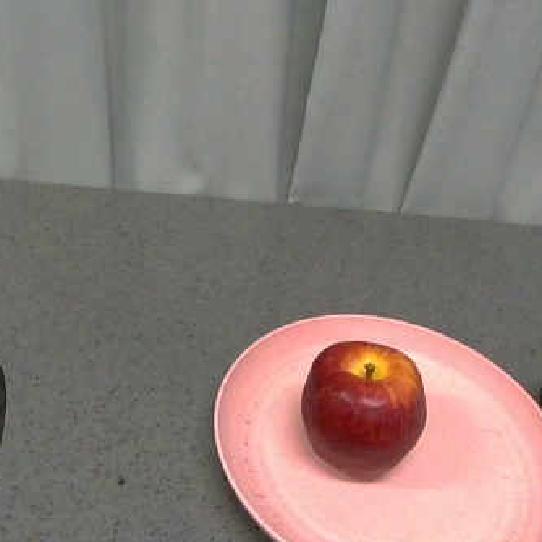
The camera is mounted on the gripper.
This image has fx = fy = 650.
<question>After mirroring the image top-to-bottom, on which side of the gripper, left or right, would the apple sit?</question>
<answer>Right</answer>
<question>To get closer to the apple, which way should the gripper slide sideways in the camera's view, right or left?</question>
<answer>Right</answer>
